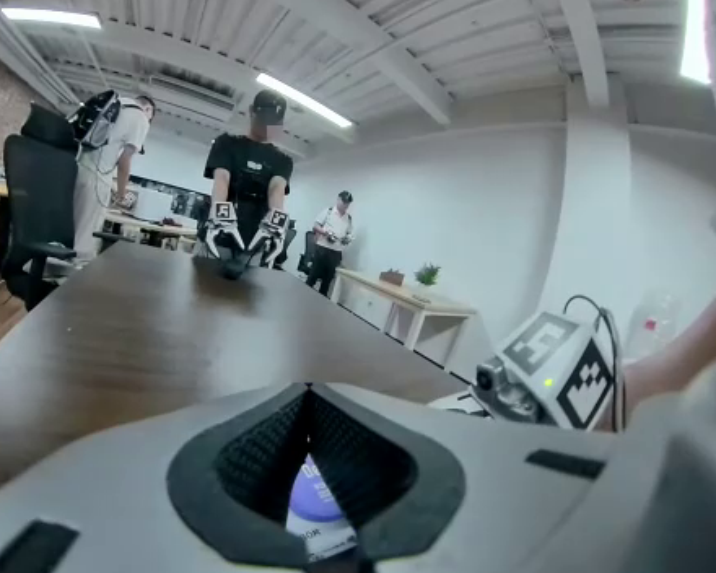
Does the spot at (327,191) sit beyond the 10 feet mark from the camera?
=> yes
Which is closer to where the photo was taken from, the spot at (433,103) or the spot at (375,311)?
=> the spot at (433,103)
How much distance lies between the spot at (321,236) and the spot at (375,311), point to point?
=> 4.1 feet
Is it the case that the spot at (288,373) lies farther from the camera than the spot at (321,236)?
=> no
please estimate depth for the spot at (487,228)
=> 7.4 feet
